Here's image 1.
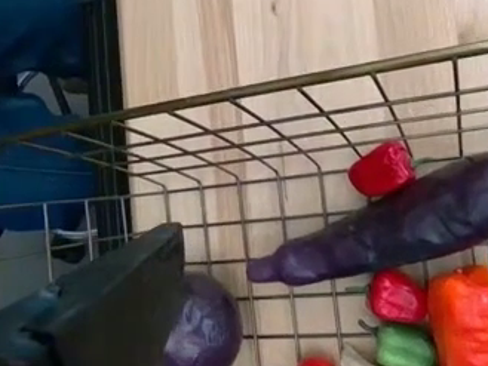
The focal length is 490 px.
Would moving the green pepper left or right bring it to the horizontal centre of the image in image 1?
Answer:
Left.
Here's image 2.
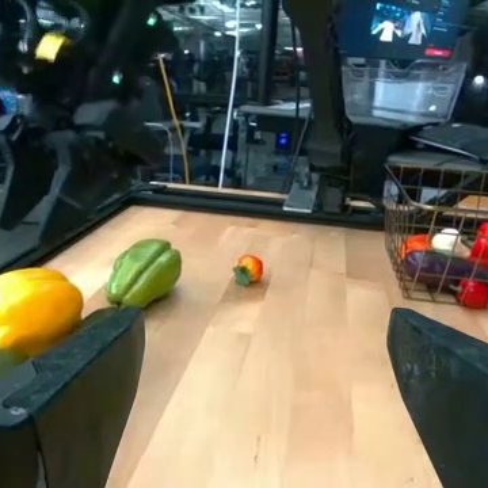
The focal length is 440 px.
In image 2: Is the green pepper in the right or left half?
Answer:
Left.
